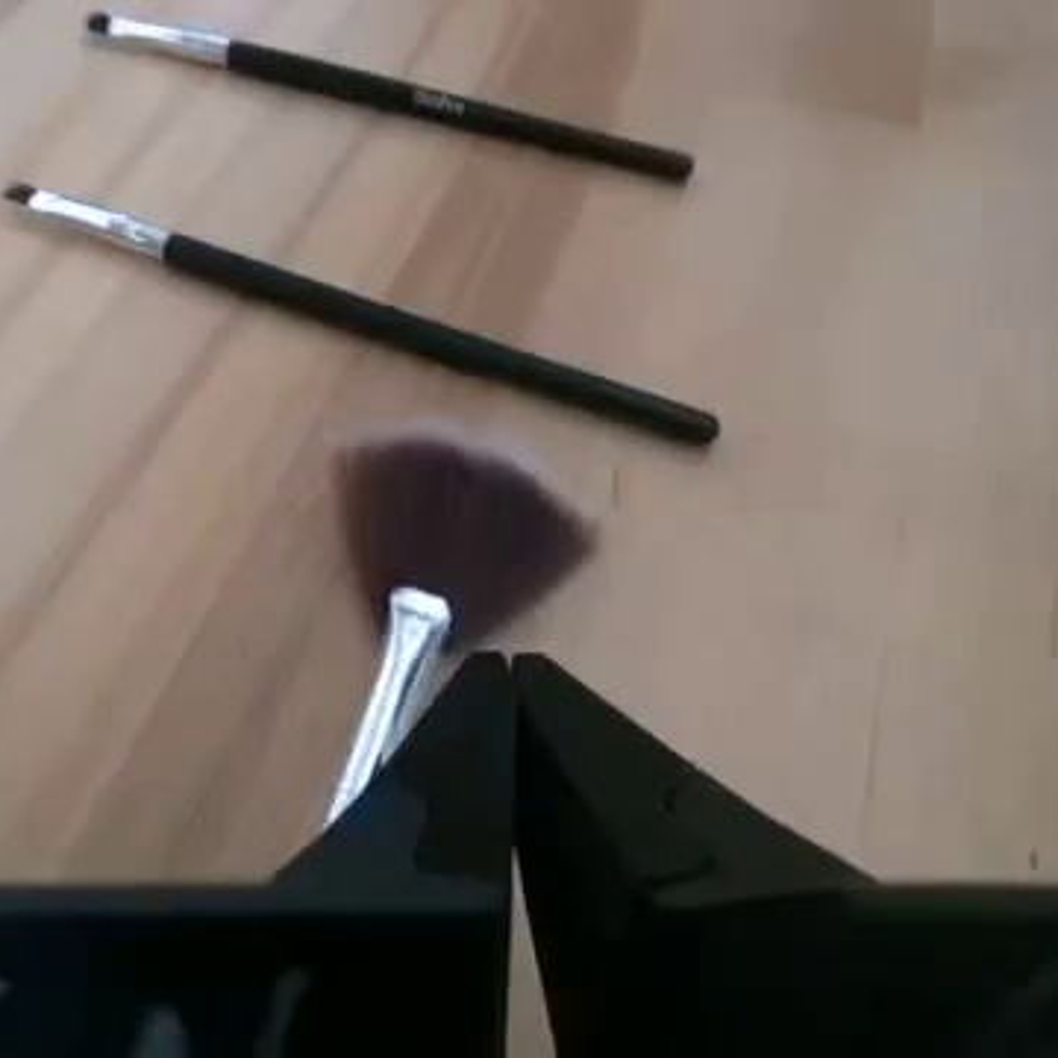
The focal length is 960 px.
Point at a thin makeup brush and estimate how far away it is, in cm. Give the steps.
Location: (471, 354)
Opposite edges: (3, 195), (716, 436)
Size in the image = √((716 - 3)² + (436 - 195)²) = 753 px
Real size ≈ 14.1 cm
Distance from the camera = focal length × real size / size in the image = 960 × 14.1 / 753 = 18.0 cm
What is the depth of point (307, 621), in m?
0.137
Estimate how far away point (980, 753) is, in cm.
13.2
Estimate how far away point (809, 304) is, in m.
0.179
